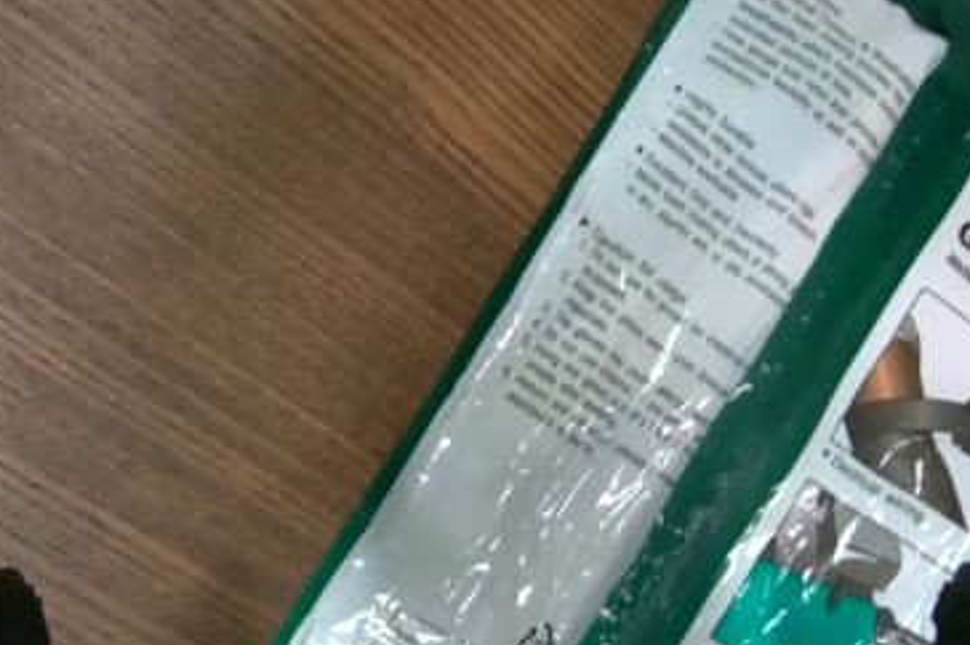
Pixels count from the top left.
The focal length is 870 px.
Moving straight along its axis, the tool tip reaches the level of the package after 0.092 metres.
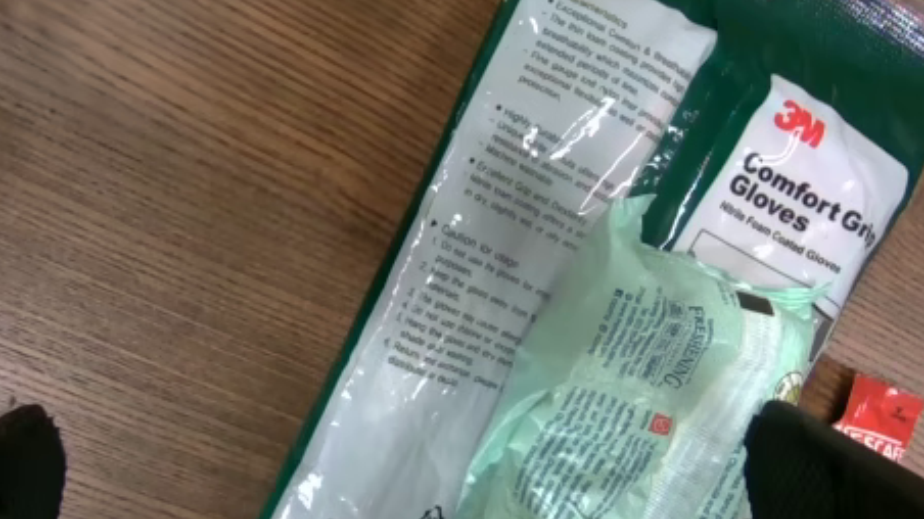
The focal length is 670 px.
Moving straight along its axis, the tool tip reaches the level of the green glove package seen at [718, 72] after 0.107 metres.
